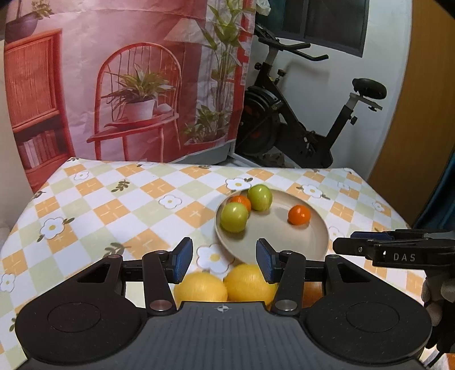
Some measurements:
In image coordinates where y increases downward, which object has the smaller y value: the lemon @ 245,284 or the green fruit @ 259,194?
the green fruit
In the picture, is moving to the beige plate @ 308,239 from the centre a move away from or towards the right edge?
towards
